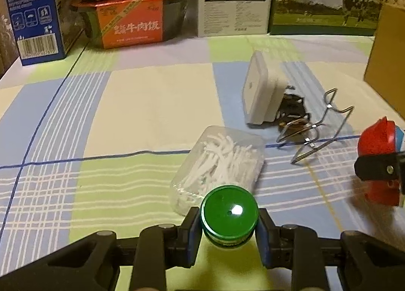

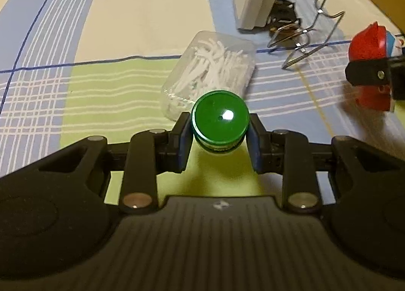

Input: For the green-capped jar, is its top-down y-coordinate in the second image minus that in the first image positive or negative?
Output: negative
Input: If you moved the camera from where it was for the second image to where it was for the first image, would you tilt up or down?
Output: up
